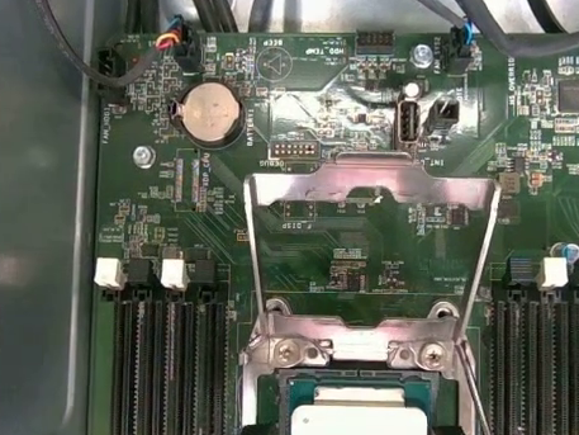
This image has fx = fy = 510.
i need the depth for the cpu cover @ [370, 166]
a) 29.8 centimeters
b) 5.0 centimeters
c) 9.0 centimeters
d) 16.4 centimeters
d
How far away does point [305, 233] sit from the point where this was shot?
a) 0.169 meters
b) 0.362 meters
a
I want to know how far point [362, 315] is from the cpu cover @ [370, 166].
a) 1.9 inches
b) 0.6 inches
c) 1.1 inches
a
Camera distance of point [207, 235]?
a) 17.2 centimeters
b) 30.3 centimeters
a
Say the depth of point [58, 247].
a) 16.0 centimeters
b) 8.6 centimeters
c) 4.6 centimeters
a
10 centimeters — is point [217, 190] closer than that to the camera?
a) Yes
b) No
b
